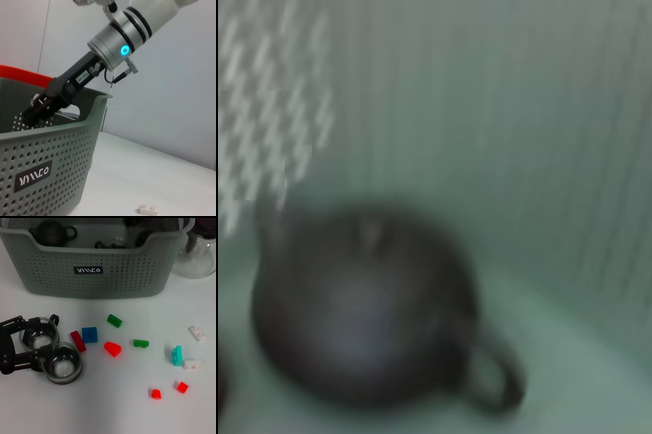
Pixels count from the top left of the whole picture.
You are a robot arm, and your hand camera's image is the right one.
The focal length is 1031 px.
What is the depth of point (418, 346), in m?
0.359
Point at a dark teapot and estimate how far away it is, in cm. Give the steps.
Pixel: (367, 306)
Edges: (251, 301), (480, 309)
Apparent size = √((480 - 251)² + (309 - 301)²) = 229 px
Actual size ≈ 8.1 cm
Depth = focal length · actual size / apparent size = 1031 · 8.1 / 229 = 36.5 cm
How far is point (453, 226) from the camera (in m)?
0.424
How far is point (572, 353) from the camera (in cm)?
40.1
